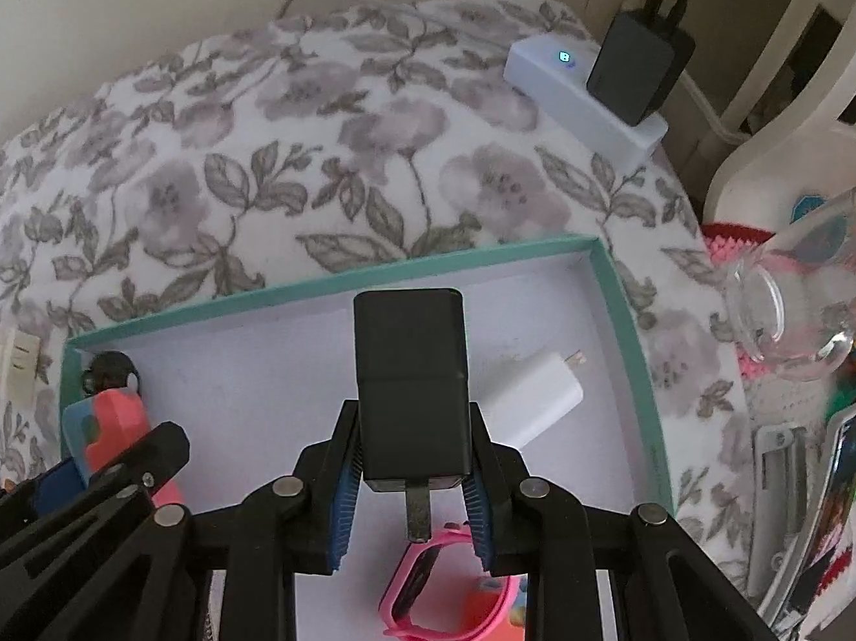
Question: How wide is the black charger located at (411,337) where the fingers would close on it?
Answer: 2.6 cm

